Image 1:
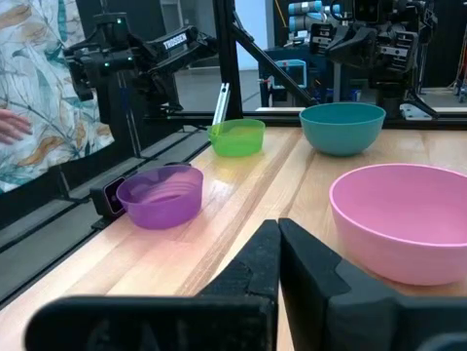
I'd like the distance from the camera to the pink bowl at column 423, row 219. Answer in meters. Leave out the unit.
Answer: 0.332
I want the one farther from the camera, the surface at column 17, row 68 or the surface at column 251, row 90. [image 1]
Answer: surface at column 251, row 90
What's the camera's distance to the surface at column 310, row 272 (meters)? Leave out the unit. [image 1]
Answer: 0.067
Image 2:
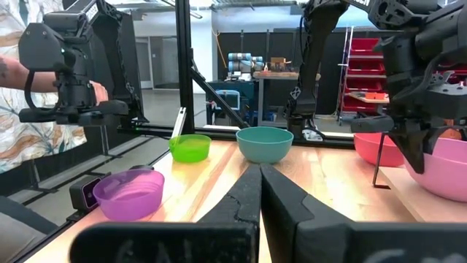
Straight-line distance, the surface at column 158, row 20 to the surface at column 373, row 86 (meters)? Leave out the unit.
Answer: 3.935
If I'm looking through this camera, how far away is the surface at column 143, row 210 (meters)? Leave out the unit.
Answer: 0.391
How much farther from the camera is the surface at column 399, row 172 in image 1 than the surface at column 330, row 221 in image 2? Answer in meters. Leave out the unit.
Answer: 0.284
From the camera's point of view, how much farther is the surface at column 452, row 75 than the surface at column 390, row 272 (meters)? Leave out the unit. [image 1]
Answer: 3.548
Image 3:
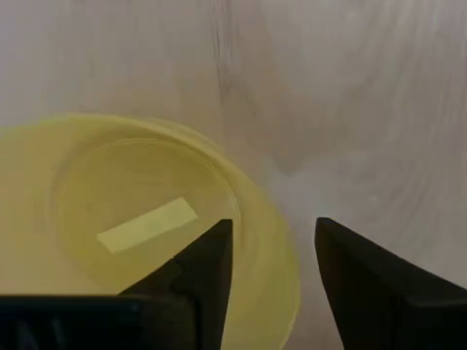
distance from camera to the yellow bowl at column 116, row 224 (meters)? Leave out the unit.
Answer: 0.133
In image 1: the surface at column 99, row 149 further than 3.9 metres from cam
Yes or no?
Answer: no
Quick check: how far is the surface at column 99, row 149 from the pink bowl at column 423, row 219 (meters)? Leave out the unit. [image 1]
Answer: 2.533
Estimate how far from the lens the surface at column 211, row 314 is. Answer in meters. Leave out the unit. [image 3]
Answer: 0.070
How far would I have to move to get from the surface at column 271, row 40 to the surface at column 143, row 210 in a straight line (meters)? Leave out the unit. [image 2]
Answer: 4.150
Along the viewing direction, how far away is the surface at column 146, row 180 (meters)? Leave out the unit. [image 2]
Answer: 0.463
